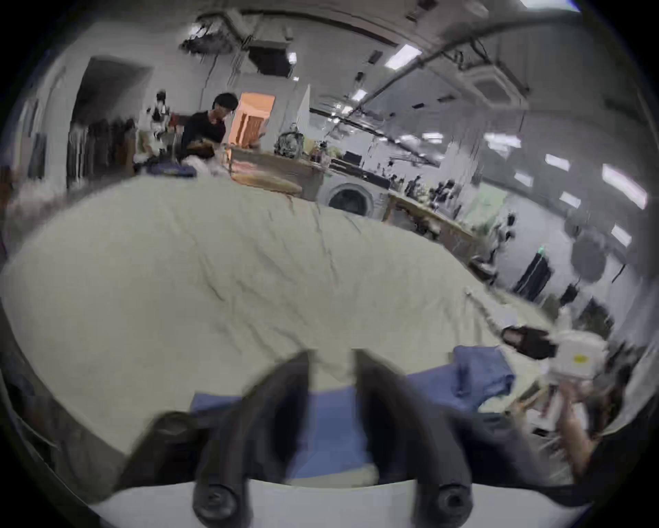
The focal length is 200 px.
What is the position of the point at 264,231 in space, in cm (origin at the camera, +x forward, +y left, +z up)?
(55.2, 19.4, 9.7)

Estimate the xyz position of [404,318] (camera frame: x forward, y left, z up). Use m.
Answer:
(0.455, -0.188, -0.135)

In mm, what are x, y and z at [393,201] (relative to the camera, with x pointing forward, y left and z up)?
(1720, -600, 596)

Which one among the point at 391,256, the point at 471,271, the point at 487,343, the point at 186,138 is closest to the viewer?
the point at 487,343

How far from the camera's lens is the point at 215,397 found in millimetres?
177

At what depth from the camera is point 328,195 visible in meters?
1.607

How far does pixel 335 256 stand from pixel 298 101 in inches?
258.80

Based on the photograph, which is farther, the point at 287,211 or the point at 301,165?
the point at 301,165

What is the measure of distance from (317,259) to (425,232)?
4.462 meters

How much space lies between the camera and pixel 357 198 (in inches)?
65.12

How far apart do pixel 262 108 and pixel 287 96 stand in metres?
0.887

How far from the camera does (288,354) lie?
0.891ft

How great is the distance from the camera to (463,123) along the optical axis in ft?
15.300

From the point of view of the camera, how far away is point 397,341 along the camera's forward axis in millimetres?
379

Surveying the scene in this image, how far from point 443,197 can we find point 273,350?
4904 millimetres

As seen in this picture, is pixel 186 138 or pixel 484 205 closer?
pixel 186 138

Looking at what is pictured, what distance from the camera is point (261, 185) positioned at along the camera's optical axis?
1576 mm

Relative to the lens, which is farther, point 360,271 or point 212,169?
point 212,169

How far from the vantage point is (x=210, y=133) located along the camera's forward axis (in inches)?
47.69

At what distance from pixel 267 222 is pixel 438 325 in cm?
60.8

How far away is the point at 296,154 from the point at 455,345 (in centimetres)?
176.5

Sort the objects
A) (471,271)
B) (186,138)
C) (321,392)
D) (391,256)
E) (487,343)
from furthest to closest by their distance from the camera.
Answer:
(471,271), (186,138), (391,256), (487,343), (321,392)

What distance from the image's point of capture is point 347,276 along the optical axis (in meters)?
0.518
